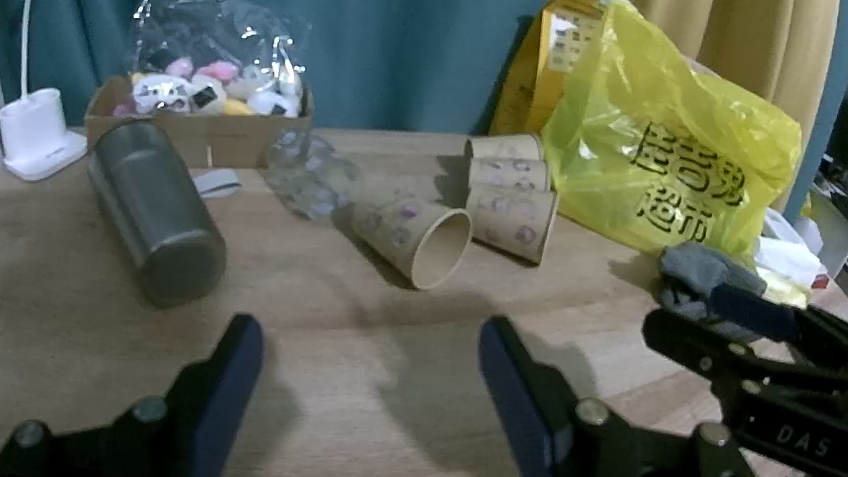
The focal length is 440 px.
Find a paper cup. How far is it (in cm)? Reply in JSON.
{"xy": [514, 221], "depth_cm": 37.2}
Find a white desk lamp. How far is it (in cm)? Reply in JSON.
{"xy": [39, 144], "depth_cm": 40.8}
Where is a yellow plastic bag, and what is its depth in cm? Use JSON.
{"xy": [658, 153], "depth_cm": 41.9}
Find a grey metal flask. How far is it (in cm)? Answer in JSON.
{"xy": [147, 196], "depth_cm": 28.4}
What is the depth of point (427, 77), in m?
0.565
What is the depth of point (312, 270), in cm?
35.4
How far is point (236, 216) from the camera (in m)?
0.399
